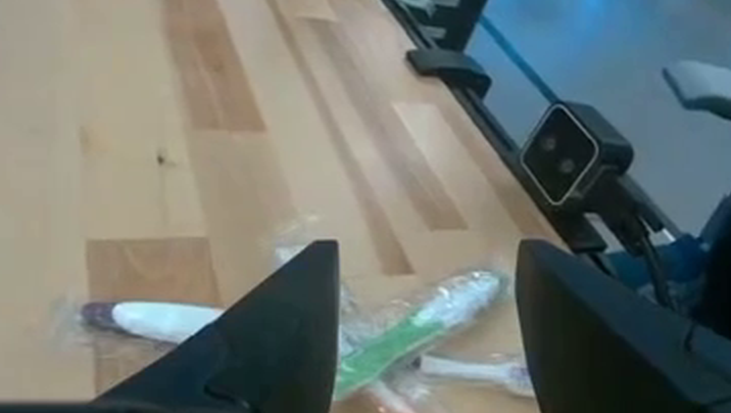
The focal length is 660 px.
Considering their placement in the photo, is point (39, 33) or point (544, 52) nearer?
point (39, 33)

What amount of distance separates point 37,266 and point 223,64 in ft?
0.583

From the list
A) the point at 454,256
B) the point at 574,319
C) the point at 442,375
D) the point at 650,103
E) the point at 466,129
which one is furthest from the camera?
the point at 650,103

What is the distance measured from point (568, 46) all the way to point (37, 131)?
300.9cm

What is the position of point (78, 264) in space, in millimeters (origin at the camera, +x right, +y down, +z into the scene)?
(-105, 21, 246)

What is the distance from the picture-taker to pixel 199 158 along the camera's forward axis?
0.311 m

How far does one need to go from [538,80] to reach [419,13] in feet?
7.043

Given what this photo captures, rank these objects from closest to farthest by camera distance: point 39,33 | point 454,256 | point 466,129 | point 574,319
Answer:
point 574,319, point 454,256, point 39,33, point 466,129

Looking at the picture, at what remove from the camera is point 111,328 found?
0.230m

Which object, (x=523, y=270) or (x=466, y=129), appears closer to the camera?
(x=523, y=270)

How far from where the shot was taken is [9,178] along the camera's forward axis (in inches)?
10.49

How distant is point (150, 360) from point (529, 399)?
5.66 inches

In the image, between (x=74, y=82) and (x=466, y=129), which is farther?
(x=466, y=129)

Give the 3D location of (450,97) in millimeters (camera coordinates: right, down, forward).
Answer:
(56, -73, 435)

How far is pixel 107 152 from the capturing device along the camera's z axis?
0.969 ft

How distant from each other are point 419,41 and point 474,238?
0.695 feet

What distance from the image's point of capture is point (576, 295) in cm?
8.4

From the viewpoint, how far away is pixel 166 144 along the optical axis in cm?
31.1

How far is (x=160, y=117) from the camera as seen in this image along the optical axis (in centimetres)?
32.6

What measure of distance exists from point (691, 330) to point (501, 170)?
0.315 meters

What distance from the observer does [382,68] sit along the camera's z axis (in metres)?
0.437

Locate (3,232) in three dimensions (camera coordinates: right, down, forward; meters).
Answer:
(-0.133, 0.009, 0.246)

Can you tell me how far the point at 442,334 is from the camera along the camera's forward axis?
264 mm
